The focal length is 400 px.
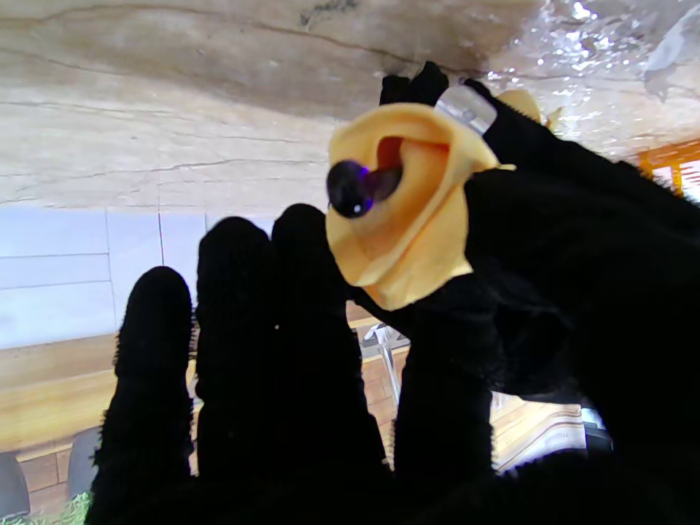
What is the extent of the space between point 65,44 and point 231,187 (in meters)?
0.186

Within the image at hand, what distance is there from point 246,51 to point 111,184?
0.190 meters

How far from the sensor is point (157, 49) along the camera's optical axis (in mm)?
126

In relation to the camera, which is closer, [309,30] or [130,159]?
[309,30]

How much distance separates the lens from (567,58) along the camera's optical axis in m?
0.163

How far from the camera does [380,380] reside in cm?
54.9

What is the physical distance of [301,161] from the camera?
257mm

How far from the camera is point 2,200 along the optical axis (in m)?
0.278

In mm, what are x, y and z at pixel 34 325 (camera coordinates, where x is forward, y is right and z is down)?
(319, -270, 54)

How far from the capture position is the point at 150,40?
0.396 ft

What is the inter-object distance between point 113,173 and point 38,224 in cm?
14.5

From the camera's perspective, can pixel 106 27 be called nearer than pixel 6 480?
Yes

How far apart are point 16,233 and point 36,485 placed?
0.207 meters

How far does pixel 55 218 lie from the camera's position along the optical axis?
335 millimetres

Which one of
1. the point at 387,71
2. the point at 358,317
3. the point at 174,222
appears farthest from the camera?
the point at 358,317

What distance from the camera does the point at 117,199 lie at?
310 millimetres

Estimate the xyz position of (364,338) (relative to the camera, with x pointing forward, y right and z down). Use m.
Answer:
(0.550, 0.019, 0.104)

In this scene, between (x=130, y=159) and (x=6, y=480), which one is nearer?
(x=130, y=159)

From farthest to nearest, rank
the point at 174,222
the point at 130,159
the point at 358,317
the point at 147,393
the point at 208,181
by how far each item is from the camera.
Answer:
1. the point at 358,317
2. the point at 174,222
3. the point at 208,181
4. the point at 130,159
5. the point at 147,393

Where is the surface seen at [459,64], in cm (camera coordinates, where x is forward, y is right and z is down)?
(15.8, 4.2, -7.7)

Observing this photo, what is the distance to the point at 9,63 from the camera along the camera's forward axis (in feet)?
0.402

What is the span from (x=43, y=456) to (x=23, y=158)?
25.1 cm

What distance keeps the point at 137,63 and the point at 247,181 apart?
0.161 metres
